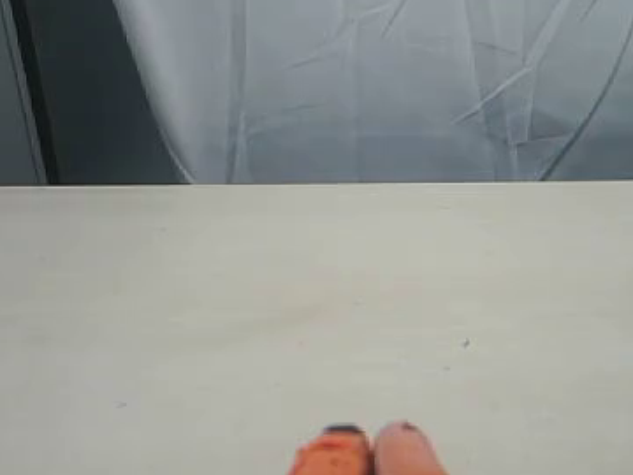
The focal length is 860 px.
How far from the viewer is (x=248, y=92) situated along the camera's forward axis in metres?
0.747

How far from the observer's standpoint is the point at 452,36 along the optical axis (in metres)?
0.730

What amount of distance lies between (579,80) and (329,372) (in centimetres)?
41.2

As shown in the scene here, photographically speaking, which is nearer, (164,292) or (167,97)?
(164,292)

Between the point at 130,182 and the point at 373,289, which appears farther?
the point at 130,182

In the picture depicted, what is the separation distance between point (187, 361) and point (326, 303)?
0.097m

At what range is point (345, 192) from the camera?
2.234 feet

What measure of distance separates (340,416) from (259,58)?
39.1 centimetres

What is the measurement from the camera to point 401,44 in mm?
735

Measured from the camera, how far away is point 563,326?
50.1 centimetres

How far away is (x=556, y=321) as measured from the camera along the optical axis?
50.7 cm

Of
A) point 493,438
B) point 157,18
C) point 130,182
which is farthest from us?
point 130,182

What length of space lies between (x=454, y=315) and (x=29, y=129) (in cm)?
71.4

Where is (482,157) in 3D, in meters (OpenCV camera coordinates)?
(0.151, -0.073, 0.780)

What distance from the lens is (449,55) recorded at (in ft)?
2.423

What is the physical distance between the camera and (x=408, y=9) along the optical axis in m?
0.721

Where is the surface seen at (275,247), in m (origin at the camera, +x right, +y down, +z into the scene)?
(-0.028, 0.007, 0.600)

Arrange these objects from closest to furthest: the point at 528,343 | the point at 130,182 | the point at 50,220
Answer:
the point at 528,343, the point at 50,220, the point at 130,182

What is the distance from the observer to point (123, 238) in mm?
619

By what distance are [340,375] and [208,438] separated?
0.082 m

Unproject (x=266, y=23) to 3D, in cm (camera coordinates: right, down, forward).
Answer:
(-4.1, -17.7, 72.5)

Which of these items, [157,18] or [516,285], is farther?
[157,18]

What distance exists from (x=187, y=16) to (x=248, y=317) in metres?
0.310
